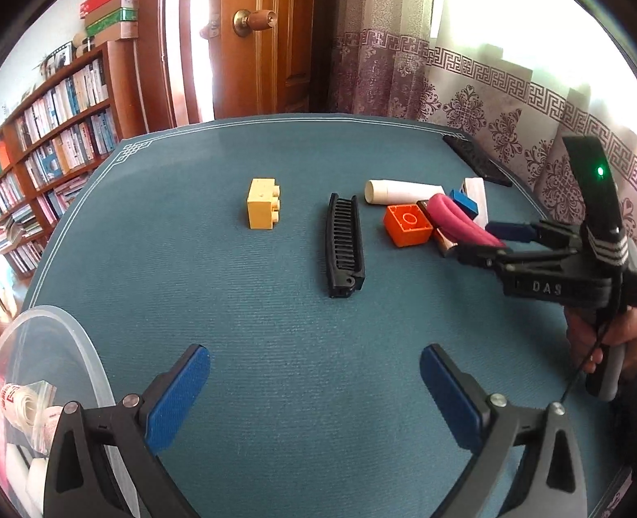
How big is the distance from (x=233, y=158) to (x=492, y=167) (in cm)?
42.2

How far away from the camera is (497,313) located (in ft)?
0.549

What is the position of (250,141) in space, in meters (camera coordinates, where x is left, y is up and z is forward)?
(0.098, 0.173, 0.330)

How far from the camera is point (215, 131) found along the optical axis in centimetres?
36.3

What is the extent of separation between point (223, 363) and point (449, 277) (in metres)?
0.181

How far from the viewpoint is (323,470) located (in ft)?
0.321

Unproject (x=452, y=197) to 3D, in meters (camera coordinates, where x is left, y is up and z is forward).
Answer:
(-0.125, 0.059, 0.207)

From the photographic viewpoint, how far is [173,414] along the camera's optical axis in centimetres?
6.5

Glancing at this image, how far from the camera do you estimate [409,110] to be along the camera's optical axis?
488 mm

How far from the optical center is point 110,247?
0.610 ft

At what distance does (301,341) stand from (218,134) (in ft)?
1.182

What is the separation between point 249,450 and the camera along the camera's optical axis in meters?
0.101

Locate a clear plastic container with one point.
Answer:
[80,363]

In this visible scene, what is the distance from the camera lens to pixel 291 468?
3.83 inches

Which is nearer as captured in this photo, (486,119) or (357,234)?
(357,234)

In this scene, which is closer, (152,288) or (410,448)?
(410,448)

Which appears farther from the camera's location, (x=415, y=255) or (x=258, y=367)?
(x=415, y=255)

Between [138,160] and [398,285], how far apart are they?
414 mm
